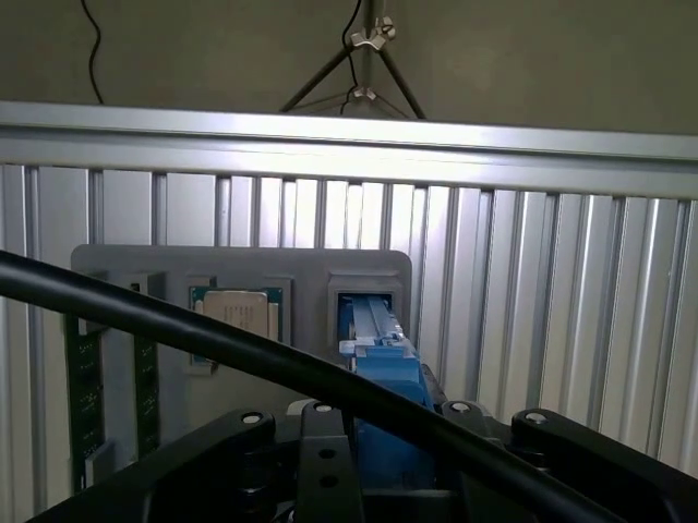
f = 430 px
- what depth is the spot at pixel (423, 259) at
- About 263 mm.
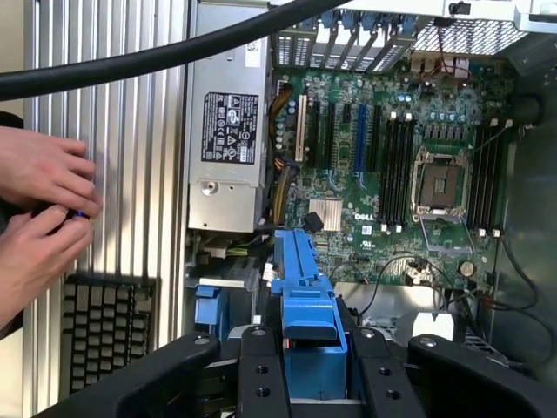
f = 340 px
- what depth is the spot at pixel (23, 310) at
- About 510 mm.
